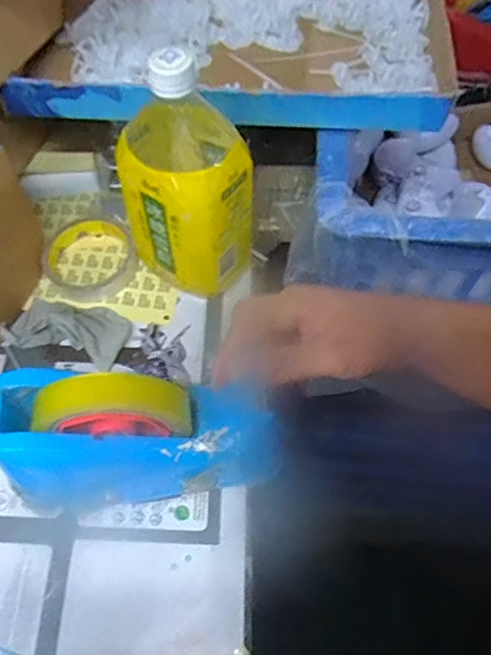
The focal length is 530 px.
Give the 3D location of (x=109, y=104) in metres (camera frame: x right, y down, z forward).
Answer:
(-0.113, -0.182, 0.450)

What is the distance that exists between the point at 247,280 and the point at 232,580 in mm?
263

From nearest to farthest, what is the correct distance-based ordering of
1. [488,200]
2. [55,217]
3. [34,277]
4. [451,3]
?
[34,277] < [55,217] < [488,200] < [451,3]

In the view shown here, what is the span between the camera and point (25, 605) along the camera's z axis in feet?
1.171

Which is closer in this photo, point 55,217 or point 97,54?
point 97,54

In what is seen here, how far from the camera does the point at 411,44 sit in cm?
51.2

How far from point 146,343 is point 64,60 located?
267 millimetres

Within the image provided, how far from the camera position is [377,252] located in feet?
1.423

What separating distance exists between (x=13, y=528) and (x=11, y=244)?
0.237 meters

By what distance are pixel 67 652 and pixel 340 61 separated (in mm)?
524

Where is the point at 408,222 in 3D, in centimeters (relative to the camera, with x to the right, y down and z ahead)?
(11.9, -7.6, 41.4)

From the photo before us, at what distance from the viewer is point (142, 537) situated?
0.383 meters

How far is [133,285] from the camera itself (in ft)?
1.671

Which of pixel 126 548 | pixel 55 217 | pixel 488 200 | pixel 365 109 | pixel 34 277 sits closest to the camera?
pixel 126 548

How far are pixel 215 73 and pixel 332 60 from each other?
10.5 cm

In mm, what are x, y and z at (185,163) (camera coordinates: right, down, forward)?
(-53, -141, 476)

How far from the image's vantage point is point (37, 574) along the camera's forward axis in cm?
36.9

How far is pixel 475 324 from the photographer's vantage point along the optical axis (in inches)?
13.18

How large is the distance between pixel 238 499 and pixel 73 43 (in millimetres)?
431

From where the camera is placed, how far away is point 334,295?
0.342 metres

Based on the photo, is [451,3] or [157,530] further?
[451,3]

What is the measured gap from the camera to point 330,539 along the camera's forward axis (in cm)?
49.9

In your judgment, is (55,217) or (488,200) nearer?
(55,217)
